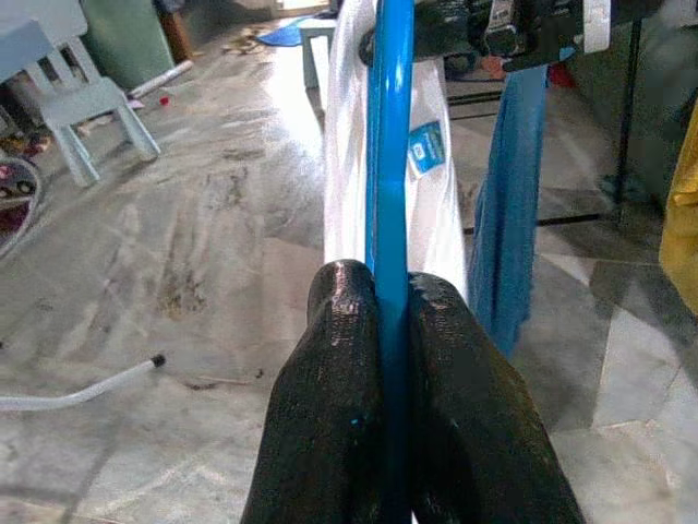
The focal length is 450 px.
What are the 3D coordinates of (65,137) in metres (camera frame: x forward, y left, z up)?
(1.632, 1.063, 0.459)

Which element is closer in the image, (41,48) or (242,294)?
(41,48)

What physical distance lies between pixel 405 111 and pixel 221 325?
110.9 cm

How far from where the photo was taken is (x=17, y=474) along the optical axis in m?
0.92

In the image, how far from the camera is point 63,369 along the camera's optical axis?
1090 millimetres

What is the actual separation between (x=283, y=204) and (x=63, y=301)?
2.302 ft

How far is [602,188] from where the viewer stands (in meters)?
1.33

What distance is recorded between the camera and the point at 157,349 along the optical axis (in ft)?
3.60

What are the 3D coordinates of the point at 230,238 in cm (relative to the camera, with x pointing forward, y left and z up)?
(137.4, 37.9, 7.0)

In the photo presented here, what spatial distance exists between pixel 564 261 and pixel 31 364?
1.39 meters

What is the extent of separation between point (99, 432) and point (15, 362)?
0.37m

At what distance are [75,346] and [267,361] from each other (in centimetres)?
52.6

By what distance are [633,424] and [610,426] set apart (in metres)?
0.04

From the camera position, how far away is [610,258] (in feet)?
3.76

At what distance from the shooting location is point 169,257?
4.428 feet

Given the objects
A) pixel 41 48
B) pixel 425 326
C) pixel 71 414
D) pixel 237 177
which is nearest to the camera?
pixel 425 326

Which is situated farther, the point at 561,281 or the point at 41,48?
the point at 561,281

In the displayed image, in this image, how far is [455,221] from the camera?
0.859 ft

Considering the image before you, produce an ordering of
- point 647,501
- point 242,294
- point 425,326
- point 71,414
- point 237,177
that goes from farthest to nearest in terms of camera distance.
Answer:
point 237,177 > point 242,294 > point 71,414 > point 647,501 > point 425,326

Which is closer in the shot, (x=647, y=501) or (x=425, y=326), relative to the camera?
(x=425, y=326)

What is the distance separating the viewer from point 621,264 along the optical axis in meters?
1.13

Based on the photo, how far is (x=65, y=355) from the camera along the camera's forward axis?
1.12 m

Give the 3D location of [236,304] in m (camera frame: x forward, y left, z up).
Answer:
(1.173, 0.309, -0.114)
